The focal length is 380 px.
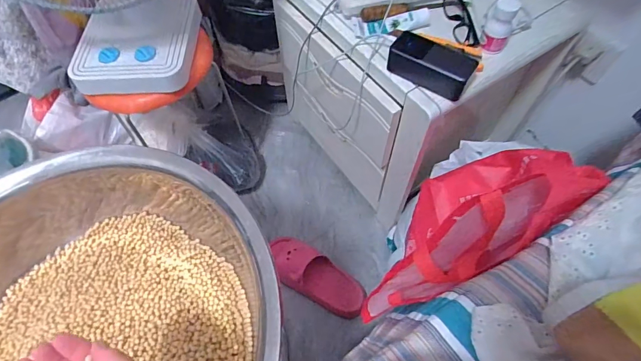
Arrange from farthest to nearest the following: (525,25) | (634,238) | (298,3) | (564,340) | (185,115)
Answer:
1. (185,115)
2. (298,3)
3. (525,25)
4. (634,238)
5. (564,340)

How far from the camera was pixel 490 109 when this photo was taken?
3.380 ft

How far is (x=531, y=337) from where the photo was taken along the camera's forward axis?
39.1 centimetres

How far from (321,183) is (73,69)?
2.157 ft

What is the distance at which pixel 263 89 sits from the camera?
122.0 cm

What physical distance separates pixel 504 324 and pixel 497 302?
0.086 ft

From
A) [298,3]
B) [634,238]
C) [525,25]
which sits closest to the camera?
[634,238]

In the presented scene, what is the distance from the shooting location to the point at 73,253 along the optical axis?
54.4cm

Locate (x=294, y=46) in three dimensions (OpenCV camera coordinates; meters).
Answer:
(-0.061, -0.310, 0.872)

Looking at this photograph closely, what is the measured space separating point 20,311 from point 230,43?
83.7cm

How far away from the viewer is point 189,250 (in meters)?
0.549

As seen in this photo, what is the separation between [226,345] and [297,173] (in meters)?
0.703

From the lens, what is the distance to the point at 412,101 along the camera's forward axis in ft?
2.120

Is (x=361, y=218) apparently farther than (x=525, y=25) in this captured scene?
Yes

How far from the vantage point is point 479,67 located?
0.668m

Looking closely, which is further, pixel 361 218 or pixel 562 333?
pixel 361 218

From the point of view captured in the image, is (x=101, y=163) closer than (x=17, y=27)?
Yes

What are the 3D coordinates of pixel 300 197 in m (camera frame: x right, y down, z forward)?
(-0.058, 0.049, 1.096)

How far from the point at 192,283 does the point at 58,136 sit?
74.5cm

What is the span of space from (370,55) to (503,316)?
47.3 cm

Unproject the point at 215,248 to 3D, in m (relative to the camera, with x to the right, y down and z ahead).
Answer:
(-0.154, 0.100, 0.552)

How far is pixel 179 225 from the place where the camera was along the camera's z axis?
565mm

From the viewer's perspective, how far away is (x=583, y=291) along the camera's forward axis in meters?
0.355
